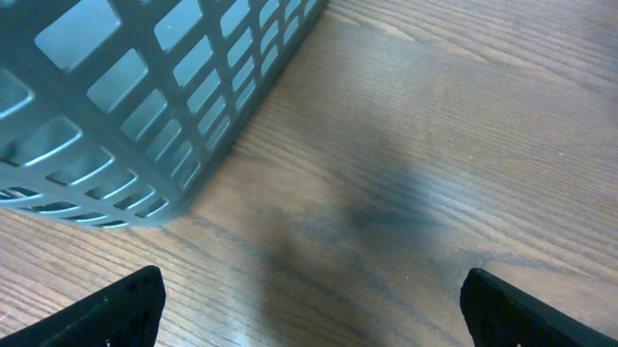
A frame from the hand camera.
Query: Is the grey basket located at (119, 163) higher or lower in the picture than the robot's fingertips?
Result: higher
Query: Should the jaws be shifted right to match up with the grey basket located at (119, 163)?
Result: no
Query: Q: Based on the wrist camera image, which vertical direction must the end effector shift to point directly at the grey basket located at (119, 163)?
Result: up
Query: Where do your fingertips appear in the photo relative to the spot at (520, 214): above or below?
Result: below
